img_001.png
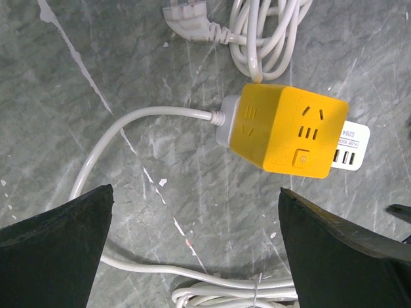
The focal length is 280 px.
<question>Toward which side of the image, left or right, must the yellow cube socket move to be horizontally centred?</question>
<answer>Left</answer>
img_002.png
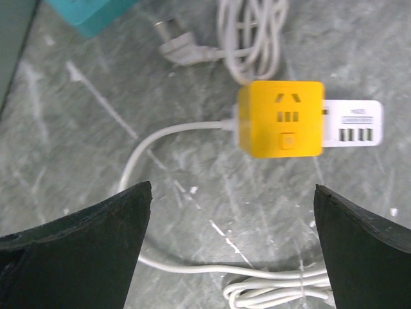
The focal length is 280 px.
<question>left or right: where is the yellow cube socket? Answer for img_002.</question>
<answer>Right</answer>
